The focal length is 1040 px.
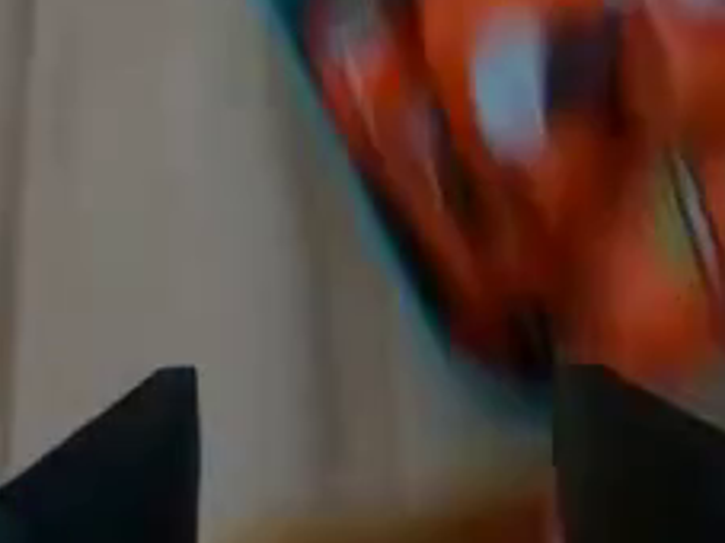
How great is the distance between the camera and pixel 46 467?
79 mm

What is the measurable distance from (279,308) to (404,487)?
0.169 ft

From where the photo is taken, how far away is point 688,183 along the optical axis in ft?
0.642

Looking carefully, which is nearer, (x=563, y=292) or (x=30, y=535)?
(x=30, y=535)

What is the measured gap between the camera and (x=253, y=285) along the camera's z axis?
25.4cm

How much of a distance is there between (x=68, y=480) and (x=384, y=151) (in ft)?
0.461

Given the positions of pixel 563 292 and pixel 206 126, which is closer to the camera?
pixel 563 292

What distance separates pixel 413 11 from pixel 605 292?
0.224 feet

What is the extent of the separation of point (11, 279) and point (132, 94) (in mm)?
60

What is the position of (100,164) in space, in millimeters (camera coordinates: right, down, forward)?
(-70, -28, 269)

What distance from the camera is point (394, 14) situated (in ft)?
0.713

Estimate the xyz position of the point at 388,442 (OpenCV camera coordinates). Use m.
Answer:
(0.005, 0.038, 0.239)

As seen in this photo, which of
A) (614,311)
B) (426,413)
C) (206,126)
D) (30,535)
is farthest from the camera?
(206,126)

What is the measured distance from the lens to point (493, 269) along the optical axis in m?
0.203

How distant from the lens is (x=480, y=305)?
8.03 inches

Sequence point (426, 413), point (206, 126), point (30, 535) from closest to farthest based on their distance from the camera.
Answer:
1. point (30, 535)
2. point (426, 413)
3. point (206, 126)

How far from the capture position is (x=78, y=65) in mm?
281

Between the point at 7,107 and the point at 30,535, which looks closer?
the point at 30,535

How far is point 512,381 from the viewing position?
209mm

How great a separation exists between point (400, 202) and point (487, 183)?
18 mm

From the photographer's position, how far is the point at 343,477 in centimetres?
23.7

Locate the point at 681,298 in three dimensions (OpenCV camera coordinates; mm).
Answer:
(57, 5, 197)

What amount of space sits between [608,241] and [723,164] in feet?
0.086
